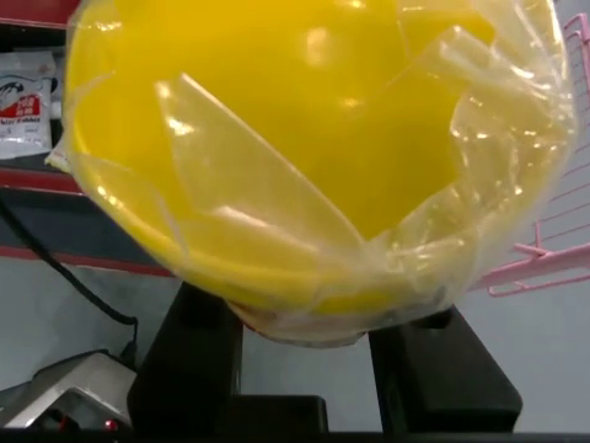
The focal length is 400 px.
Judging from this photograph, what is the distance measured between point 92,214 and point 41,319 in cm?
32.5

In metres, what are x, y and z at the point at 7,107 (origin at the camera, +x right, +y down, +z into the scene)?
(-0.550, -0.218, 0.737)

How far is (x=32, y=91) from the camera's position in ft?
2.447

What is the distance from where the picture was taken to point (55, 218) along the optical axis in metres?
1.111

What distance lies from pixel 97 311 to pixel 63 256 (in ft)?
0.599

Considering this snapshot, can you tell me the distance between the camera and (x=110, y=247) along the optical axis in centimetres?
109.5

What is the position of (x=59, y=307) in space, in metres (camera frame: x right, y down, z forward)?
(-0.666, 0.242, 1.100)

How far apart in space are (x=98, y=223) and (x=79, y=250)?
0.091 metres

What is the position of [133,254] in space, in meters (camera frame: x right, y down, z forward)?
(-0.447, 0.091, 1.090)

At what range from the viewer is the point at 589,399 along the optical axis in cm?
119.6

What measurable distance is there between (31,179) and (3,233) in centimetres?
49.0

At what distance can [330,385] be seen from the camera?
1131mm

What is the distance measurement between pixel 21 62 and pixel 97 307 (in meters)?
0.658

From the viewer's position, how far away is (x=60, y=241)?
1.092 m

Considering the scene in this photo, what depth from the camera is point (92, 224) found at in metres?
1.112

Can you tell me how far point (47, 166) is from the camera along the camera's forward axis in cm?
73.8

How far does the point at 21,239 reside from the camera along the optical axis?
1.083 meters

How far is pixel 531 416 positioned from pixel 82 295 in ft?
4.257
